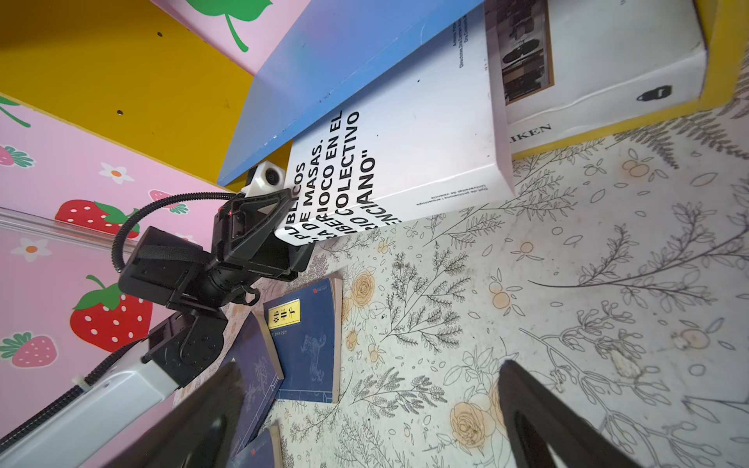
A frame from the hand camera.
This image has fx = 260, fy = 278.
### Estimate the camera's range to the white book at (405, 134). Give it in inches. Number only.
7.1

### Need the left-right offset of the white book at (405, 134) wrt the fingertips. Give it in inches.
right 1.0

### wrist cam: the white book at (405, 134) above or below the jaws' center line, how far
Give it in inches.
up 2.4

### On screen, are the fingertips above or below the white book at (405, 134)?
below

